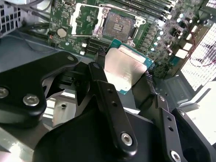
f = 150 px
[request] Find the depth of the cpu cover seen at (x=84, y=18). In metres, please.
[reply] About 0.303 metres.
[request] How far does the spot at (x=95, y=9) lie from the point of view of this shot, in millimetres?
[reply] I'd estimate 293 millimetres.
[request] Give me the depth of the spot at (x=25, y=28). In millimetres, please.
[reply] 324 millimetres or so.
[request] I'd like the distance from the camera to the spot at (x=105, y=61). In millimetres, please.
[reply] The depth is 141 millimetres.
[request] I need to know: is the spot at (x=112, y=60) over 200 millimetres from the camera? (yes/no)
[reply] no
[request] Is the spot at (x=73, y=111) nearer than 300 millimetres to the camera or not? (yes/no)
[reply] no
